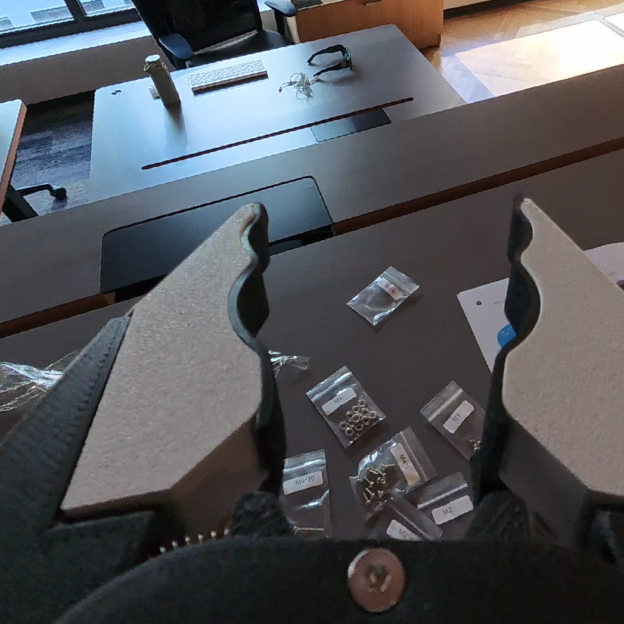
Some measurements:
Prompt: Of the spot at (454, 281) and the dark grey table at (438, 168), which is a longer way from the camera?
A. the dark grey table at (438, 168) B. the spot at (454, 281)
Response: A

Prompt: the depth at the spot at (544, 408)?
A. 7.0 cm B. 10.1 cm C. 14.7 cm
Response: A

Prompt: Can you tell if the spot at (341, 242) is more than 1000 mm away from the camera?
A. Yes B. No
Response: B

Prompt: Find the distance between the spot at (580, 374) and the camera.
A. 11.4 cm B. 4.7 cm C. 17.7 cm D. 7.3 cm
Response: D

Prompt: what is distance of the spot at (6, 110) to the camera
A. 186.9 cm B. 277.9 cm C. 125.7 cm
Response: A

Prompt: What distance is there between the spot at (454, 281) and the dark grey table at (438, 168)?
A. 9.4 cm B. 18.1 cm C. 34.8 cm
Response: B

